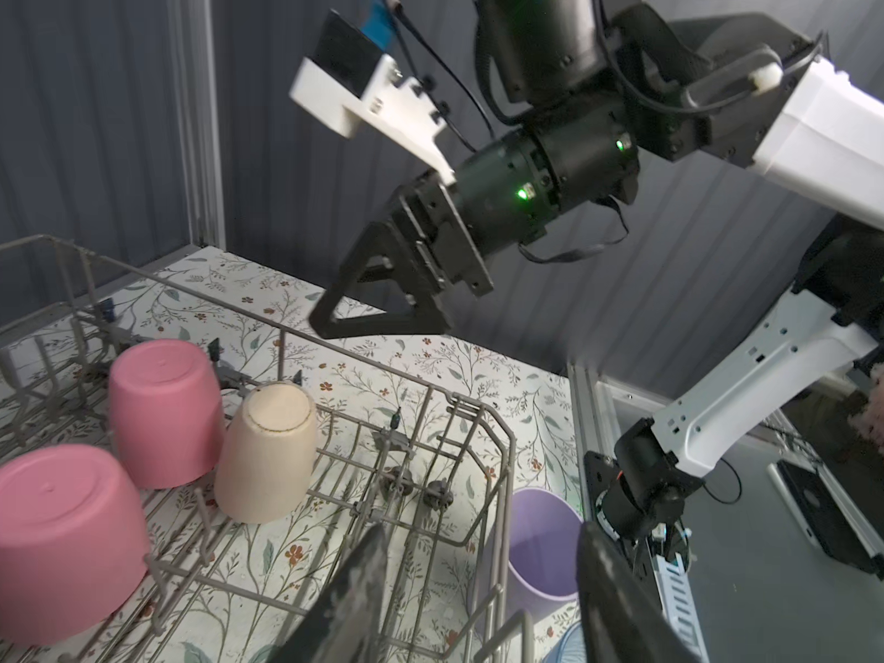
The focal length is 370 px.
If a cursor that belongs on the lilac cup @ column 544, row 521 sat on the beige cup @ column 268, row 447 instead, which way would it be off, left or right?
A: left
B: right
A
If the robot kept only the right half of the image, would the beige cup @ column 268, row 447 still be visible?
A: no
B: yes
A
